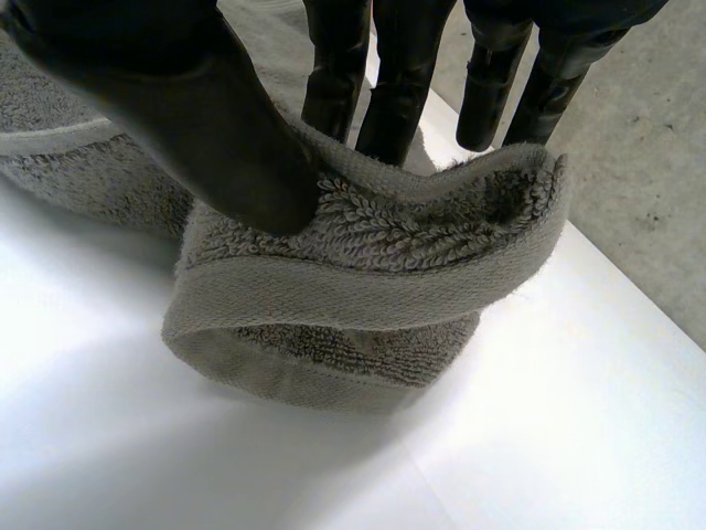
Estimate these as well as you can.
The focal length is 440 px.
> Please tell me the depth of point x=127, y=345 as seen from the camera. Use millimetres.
178 mm
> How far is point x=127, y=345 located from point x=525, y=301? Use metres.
0.326 m
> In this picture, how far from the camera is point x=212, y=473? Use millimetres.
162 mm
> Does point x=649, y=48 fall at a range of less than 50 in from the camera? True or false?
true
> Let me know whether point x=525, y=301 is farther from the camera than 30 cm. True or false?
true
